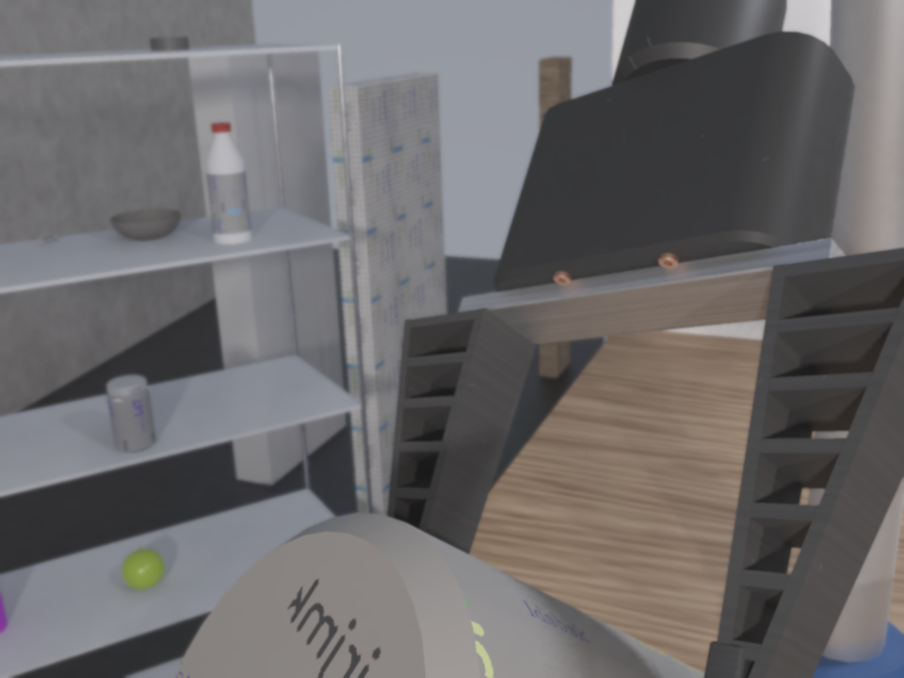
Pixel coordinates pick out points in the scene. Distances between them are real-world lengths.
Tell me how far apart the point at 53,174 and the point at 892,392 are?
3.523 metres

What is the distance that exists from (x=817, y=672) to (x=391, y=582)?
15.11 inches

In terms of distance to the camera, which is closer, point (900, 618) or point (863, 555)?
point (863, 555)

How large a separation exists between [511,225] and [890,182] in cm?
18.9

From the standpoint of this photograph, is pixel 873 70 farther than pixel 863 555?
Yes

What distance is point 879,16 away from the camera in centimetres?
35.5

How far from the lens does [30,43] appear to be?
3192 millimetres

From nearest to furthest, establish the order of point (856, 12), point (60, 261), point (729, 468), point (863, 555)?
point (863, 555) < point (856, 12) < point (729, 468) < point (60, 261)

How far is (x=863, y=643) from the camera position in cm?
47.6

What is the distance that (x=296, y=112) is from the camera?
258.3 centimetres

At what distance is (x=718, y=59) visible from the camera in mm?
255

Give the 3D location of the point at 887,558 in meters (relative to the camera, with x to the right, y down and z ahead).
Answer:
(0.211, 0.106, 0.464)

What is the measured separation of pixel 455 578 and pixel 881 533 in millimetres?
360

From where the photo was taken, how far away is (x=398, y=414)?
288 millimetres

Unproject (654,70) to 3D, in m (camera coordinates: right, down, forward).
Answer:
(0.058, -0.077, 0.273)

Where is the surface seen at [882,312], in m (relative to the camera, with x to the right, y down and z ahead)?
(0.087, -0.005, 0.194)

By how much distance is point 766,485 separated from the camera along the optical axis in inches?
7.88

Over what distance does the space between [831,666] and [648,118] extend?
33.7cm

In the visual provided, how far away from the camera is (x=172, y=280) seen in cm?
412.4

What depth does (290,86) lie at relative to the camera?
254.5cm

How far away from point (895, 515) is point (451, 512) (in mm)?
288

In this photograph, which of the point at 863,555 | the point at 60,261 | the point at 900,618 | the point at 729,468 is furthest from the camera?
the point at 60,261

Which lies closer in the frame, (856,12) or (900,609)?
(856,12)
